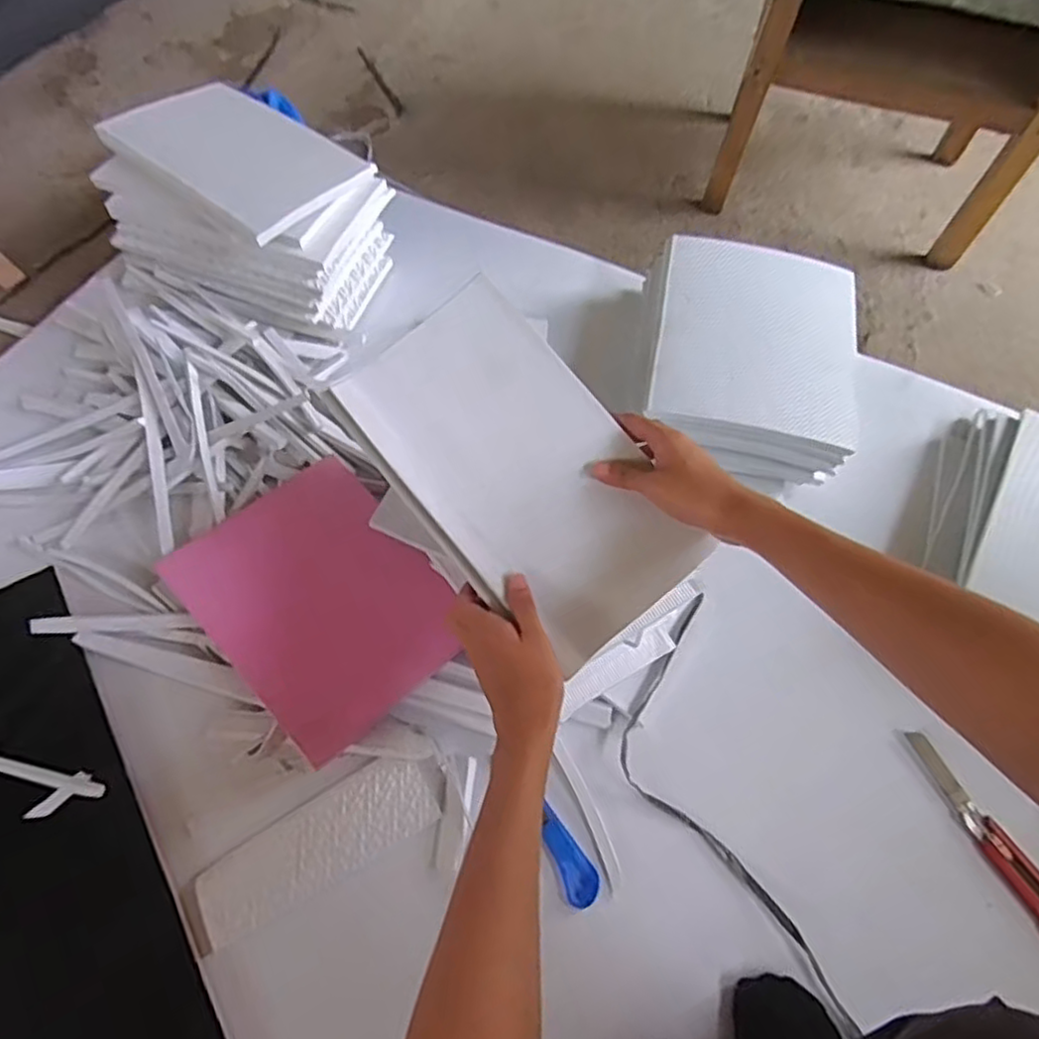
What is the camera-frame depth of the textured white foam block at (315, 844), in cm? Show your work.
Opposite edges: (192, 918), (430, 777)
True size across the view: about 24.4 cm
Size in pixels = sqrt((430 - 192)^2 + (918 - 777)^2) = 277 px
Focal length: about 670 px
Distance = focal length * true size / size in pixels = 670 * 24.4 / 277 = 59.0 cm
